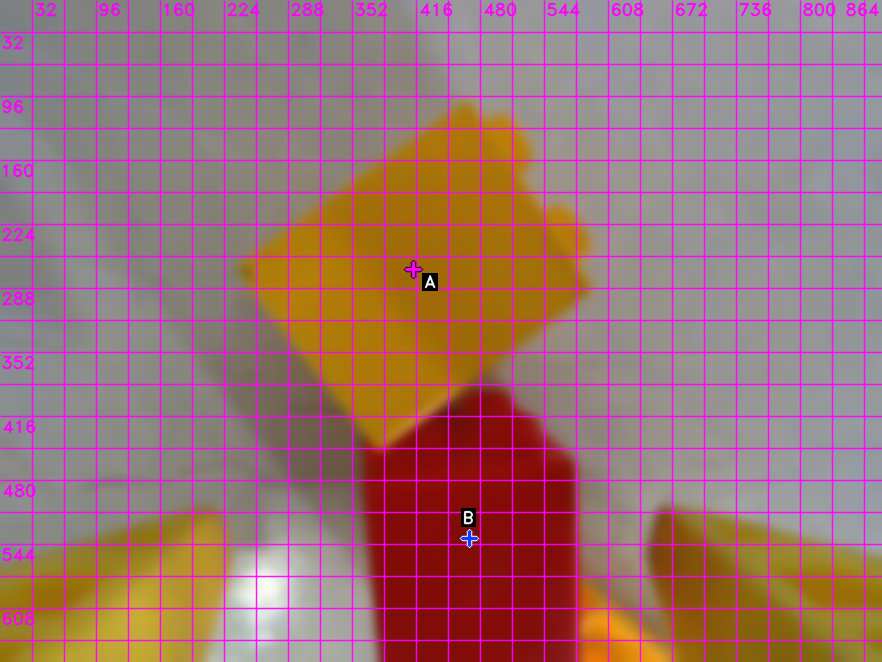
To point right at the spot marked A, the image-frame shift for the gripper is up.
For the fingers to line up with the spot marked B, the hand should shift 0.004 m right.
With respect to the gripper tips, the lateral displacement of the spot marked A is 0.003 m left.
